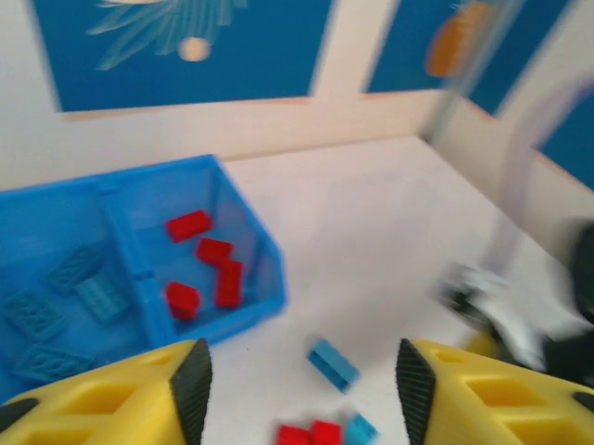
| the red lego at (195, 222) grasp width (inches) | 1.4 |
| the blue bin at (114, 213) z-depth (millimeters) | 419 |
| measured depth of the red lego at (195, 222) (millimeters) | 553 |
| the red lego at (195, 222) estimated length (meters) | 0.064 |
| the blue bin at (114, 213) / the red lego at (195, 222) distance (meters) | 0.146 |
